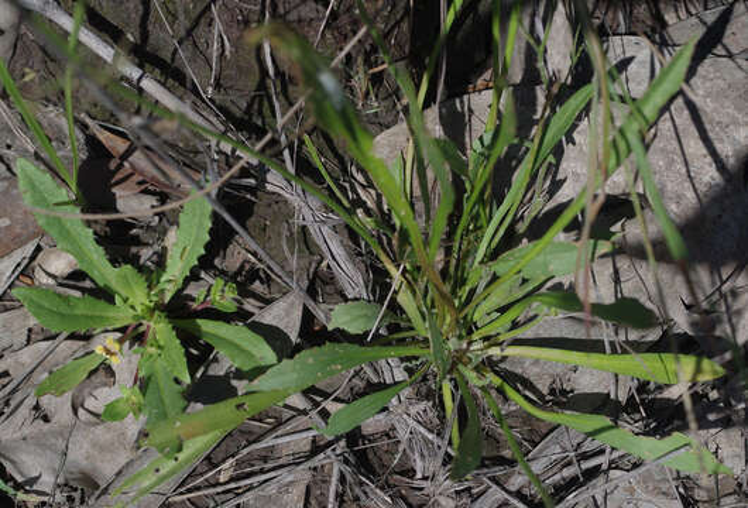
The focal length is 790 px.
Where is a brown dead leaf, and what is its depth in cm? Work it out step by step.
Pixel: (140, 164)
Opposite edges: (83, 119), (187, 194)
Size in the image = sqrt((187 - 83)^2 + (194 - 119)^2) = 128 px
Physical size ≈ 5.2 cm
Distance from the camera = focal length * physical size / size in the image = 790 * 5.2 / 128 = 32.1 cm
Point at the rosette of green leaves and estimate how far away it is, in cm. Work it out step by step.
Pixel: (131, 305)
Opposite edges: (19, 184), (253, 367)
Size in the image = sqrt((253 - 19)^2 + (367 - 184)^2) = 297 px
Physical size ≈ 11.4 cm
Distance from the camera = focal length * physical size / size in the image = 790 * 11.4 / 297 = 30.3 cm
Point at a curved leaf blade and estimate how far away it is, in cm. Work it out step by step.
Pixel: (624, 438)
Opposite edges: (489, 376), (731, 472)
Size in the image = sqrt((731 - 489)^2 + (472 - 376)^2) = 260 px
Physical size ≈ 9.4 cm
Distance from the camera = focal length * physical size / size in the image = 790 * 9.4 / 260 = 28.6 cm
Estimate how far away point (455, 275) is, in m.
0.315
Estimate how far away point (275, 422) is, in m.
0.322
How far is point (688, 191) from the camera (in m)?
0.302
